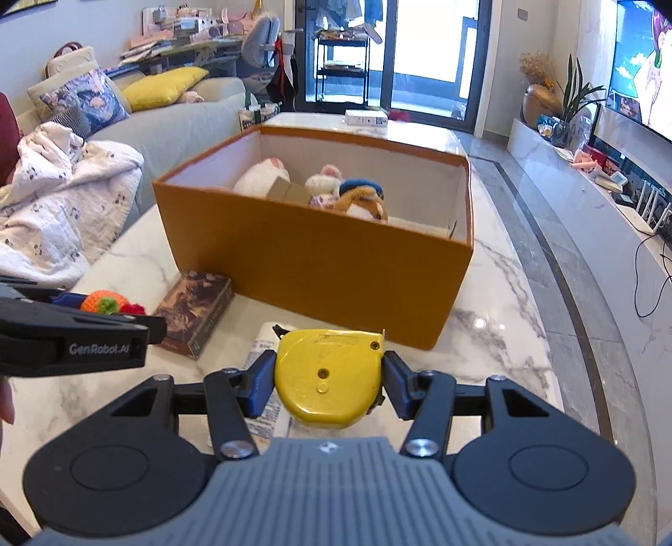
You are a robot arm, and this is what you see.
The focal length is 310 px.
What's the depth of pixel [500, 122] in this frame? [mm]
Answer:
2253 mm
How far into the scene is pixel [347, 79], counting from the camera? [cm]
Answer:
243.6 cm
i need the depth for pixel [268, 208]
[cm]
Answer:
24.1 cm
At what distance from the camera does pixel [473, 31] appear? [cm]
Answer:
192.4 cm
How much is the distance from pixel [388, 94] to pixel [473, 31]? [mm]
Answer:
1074 mm
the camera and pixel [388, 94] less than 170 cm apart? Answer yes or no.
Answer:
no
